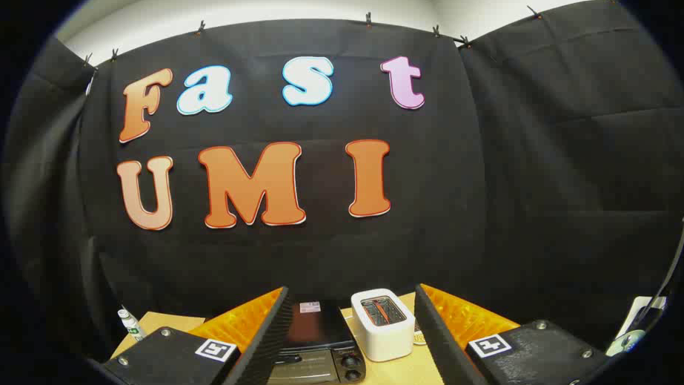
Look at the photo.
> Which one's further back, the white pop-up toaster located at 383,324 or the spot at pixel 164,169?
I'd go with the spot at pixel 164,169.
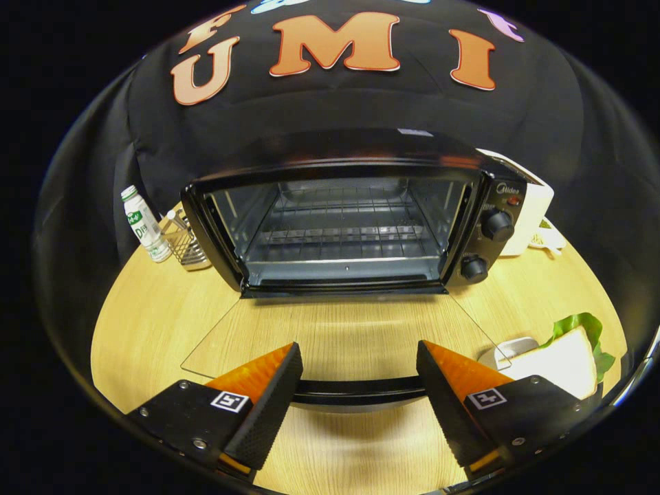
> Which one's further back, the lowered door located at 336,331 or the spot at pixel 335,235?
I'd go with the spot at pixel 335,235.
